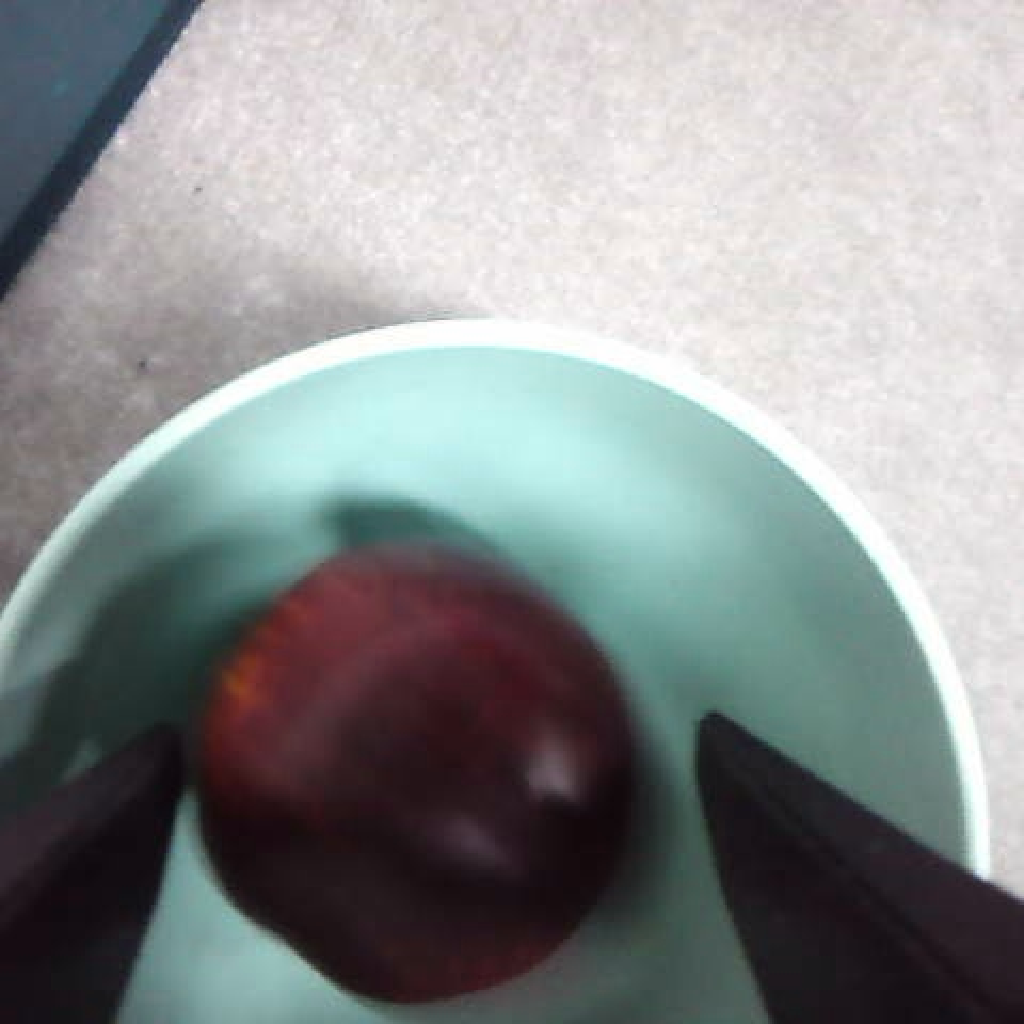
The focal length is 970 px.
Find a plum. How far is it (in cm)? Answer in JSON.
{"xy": [417, 803], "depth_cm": 10.7}
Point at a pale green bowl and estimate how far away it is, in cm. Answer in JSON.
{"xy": [449, 344], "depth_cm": 12.2}
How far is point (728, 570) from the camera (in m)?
0.143
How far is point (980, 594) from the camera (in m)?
0.177
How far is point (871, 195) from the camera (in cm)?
18.6
